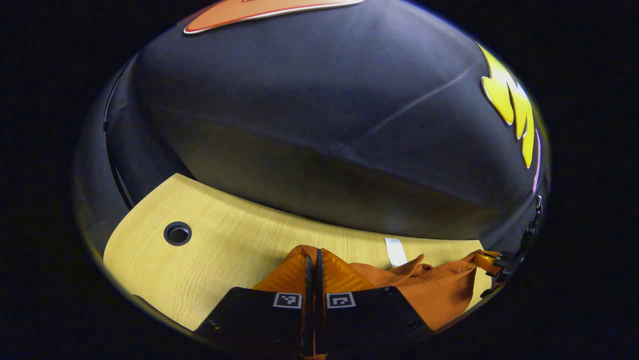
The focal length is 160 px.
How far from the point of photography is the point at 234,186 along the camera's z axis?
0.271m

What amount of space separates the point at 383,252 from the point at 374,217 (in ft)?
0.328

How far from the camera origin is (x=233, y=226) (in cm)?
24.9

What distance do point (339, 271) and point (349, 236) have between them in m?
0.214

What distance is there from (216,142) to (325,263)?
0.210m

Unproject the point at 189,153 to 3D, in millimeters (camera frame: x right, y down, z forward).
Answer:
(-232, -61, 214)

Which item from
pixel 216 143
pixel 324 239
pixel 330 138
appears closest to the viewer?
pixel 330 138

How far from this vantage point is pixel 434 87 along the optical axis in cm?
9.7

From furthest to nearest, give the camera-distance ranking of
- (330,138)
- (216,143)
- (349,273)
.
(216,143) → (330,138) → (349,273)

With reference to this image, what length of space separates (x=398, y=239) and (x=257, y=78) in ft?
1.354

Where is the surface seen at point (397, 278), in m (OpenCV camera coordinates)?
(0.126, 0.171, 0.189)

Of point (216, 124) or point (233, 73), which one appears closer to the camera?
point (233, 73)

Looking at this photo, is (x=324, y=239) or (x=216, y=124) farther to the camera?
(x=324, y=239)

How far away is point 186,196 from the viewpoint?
258mm

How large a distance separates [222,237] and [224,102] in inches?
9.17

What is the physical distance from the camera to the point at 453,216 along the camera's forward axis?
230 millimetres

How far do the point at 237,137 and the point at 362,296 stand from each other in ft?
0.676

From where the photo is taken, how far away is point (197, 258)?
172mm

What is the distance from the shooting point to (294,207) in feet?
0.931

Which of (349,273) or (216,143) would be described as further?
(216,143)

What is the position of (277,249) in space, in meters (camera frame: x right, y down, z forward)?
(-0.068, 0.125, 0.240)

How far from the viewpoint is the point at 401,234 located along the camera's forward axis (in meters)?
0.321

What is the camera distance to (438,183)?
0.565 ft
